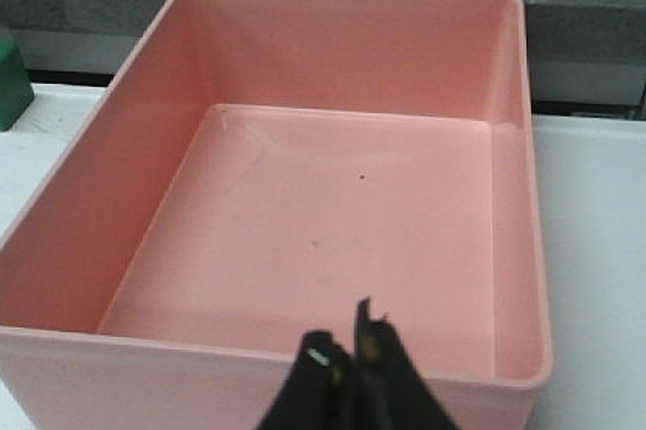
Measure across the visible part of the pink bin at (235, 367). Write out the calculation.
Actual size ≈ 24.0 cm
Opposite edges: (13, 224), (540, 226)
Size in pixels = √((540 - 13)² + (226 - 224)²) = 527 px
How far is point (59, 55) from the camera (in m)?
0.621
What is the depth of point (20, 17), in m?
0.597
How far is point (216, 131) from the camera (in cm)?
57.3
